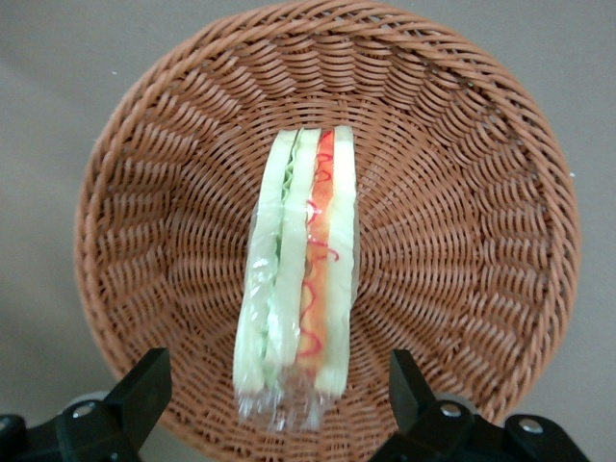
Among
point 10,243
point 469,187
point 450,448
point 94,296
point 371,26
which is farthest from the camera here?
point 10,243

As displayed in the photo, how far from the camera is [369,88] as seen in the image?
0.753 ft

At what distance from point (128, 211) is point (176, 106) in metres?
0.07

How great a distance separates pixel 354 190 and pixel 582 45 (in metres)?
0.19

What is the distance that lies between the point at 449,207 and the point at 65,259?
0.918ft

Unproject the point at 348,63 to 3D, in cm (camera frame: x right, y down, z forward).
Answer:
(2.2, -10.0, 21.4)

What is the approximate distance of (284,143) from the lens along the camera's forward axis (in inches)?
8.47

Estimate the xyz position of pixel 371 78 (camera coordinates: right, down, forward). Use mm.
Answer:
(36, -94, 222)

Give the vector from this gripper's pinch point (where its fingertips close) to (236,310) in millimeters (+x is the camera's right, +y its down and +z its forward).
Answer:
(-41, 1, 103)

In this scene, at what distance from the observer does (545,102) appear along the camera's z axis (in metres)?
0.25

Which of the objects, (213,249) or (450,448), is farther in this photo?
(213,249)

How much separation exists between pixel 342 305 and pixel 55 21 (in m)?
0.26

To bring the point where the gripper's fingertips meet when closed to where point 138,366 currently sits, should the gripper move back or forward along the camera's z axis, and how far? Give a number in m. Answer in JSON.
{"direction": "back", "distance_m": 0.032}

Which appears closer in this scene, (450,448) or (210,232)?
(450,448)

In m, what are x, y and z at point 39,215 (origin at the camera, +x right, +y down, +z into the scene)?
(-0.198, -0.015, 0.272)

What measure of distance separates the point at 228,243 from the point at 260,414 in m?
0.13

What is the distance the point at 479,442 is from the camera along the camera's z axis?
0.322ft

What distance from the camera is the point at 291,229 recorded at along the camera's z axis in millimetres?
180

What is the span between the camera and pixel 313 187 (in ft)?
0.64

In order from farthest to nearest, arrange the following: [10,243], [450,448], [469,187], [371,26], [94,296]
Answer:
[10,243]
[469,187]
[94,296]
[371,26]
[450,448]

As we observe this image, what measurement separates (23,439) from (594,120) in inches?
13.12

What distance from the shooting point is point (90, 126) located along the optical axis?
0.26m

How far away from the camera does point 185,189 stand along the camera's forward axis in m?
0.25

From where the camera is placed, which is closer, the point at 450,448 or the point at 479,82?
the point at 450,448

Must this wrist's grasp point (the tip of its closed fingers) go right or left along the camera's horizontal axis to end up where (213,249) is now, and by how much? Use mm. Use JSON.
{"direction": "left", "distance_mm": 55}

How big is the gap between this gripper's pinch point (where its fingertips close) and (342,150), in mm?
114

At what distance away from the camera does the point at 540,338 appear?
218 millimetres
